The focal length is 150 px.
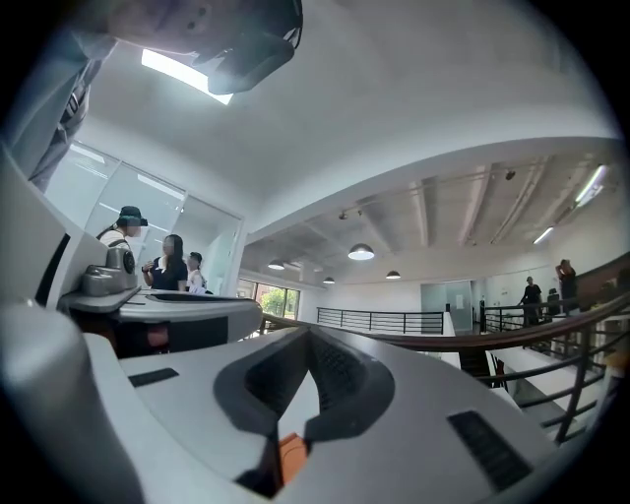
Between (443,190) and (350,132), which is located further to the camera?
(443,190)

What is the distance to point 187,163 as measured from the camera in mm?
1762

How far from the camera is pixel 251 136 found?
2.172 m

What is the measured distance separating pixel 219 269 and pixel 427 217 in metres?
5.315

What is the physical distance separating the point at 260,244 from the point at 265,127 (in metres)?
4.513

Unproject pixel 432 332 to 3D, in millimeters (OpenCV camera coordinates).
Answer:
(4998, 3205, 4726)

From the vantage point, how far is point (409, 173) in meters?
1.010

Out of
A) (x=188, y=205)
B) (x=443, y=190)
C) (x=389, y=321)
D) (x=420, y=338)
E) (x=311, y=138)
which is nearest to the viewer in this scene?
(x=420, y=338)

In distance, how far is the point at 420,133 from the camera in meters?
0.918

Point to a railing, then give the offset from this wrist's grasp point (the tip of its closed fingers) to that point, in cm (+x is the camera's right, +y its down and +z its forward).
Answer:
[394,317], offset (360.2, 267.6, 557.9)

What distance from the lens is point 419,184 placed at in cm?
259.7

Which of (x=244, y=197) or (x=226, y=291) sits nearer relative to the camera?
(x=226, y=291)

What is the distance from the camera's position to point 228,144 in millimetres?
2286

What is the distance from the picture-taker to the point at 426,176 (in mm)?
982

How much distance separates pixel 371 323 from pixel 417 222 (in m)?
4.718

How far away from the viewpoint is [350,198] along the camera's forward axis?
141.2 cm

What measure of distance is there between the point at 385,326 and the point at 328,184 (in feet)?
21.550

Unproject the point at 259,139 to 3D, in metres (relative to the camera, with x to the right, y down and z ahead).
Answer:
(-0.923, -2.071, 2.235)
